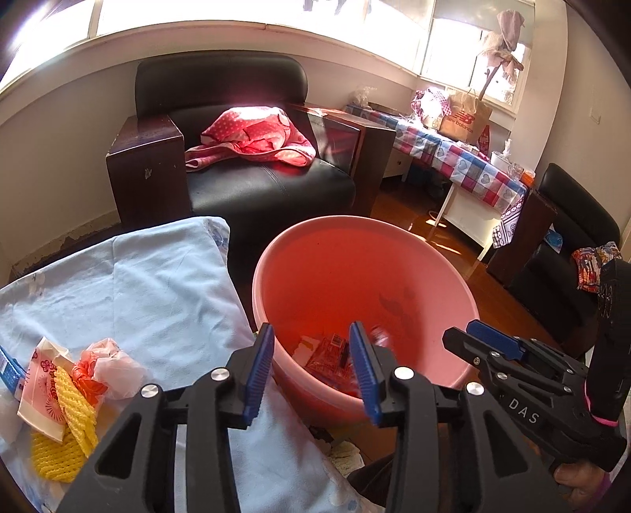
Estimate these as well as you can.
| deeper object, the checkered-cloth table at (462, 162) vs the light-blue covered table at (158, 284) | the checkered-cloth table |
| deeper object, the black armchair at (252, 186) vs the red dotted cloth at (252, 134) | the red dotted cloth |
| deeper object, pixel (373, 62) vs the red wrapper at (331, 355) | pixel (373, 62) |
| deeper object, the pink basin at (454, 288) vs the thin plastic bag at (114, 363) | the pink basin |
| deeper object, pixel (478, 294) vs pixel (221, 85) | pixel (478, 294) |
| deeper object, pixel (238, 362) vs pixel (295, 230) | pixel (295, 230) |
